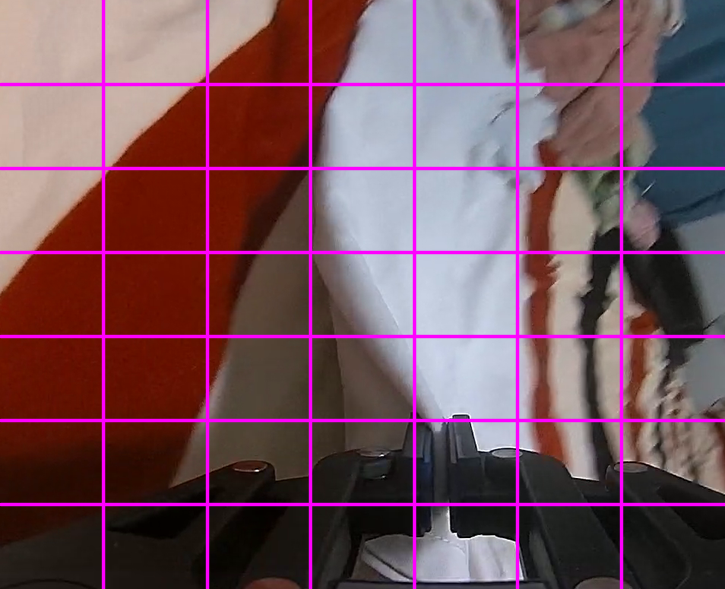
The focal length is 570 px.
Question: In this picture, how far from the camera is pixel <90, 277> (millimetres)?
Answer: About 181 millimeters

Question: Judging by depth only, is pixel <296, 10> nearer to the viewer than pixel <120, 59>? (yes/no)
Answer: No

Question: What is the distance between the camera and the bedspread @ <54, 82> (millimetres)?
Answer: About 180 millimeters

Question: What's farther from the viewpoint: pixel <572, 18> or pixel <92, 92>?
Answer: Pixel <572, 18>

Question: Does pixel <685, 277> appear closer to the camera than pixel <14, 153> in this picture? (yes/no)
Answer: No

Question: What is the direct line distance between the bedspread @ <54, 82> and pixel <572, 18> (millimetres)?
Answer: About 1251 millimeters

